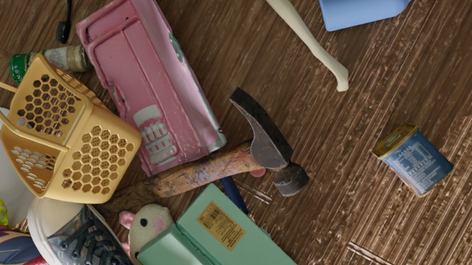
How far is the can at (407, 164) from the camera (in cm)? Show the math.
Opposite edges: (388, 134), (436, 184)
True size across the line of sight ≈ 7.7 cm
Size in pixels = √((436 - 388)² + (184 - 134)²) = 69 px
Focal length ≈ 610 px
Distance from the camera = focal length × true size / size in pixels = 610 × 7.7 / 69 = 68.1 cm
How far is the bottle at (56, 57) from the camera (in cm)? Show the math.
Opposite edges: (9, 69), (87, 57)
True size across the line of sight ≈ 10.9 cm
Size in pixels = √((87 - 9)² + (69 - 57)²) = 79 px
Distance from the camera = focal length × true size / size in pixels = 610 × 10.9 / 79 = 84.2 cm
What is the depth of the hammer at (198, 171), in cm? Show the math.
Opposite edges: (105, 217), (251, 95)
True size across the line of sight ≈ 22.1 cm
Size in pixels = √((251 - 105)² + (217 - 95)²) = 190 px
Distance from the camera = focal length × true size / size in pixels = 610 × 22.1 / 190 = 71.0 cm
